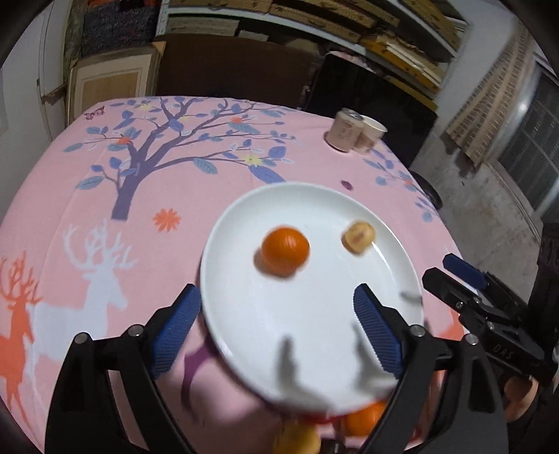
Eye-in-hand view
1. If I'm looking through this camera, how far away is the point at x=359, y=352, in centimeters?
Estimated at 18.5 centimetres.
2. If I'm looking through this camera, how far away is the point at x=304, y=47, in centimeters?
Estimated at 91.3 centimetres.
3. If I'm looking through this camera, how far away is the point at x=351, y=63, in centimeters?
Estimated at 86.8 centimetres.
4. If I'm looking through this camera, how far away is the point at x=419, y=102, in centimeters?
Estimated at 104.2 centimetres.
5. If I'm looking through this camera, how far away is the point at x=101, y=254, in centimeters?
Estimated at 17.0 centimetres.
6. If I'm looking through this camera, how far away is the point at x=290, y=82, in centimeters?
Estimated at 101.9 centimetres.
